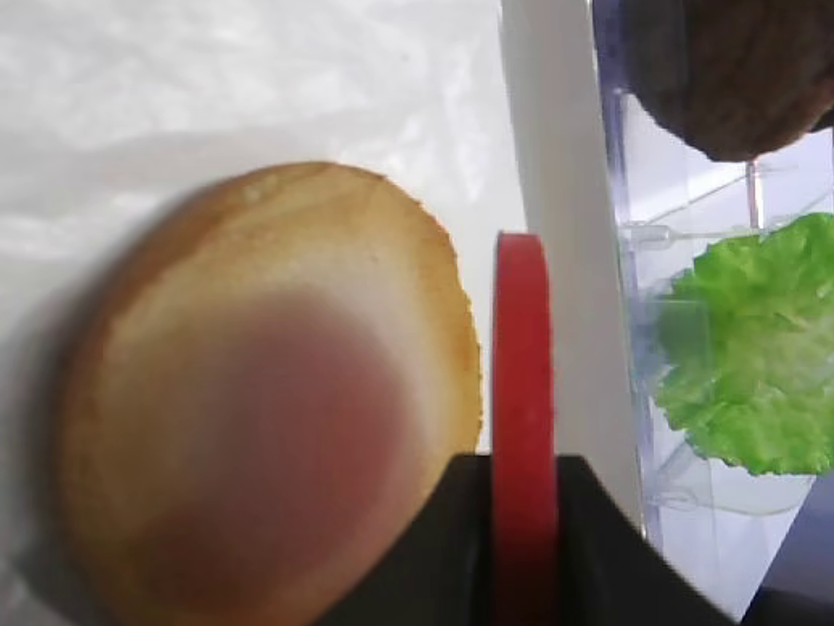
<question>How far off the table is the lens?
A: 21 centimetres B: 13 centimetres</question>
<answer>B</answer>
